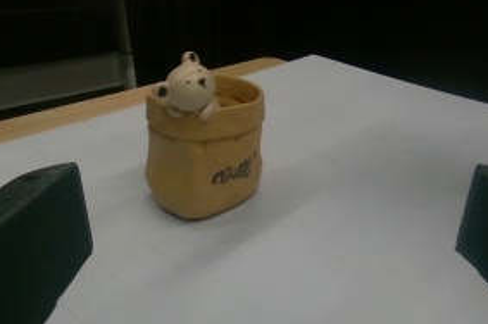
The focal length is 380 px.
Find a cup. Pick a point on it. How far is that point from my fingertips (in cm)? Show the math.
Where the fingertips would meet: at (272, 184), depth ~ 10.8 cm
Cup: at (204, 157), depth ~ 23.0 cm
Forward = object depth - fingertip depth = 23.0 - 10.8 = 12.2 cm
Right of the fingertips ~ -3.6 cm
Down from the fingertips ~ -2.2 cm
Straight-line distance = sqrt(forward**2 + right**2 + down**2) = sqrt(12.2**2 + (-3.6)**2 + (-2.2)**2) = 12.9 cm
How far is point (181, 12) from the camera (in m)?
2.101
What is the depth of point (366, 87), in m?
0.513
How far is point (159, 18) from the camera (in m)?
2.029
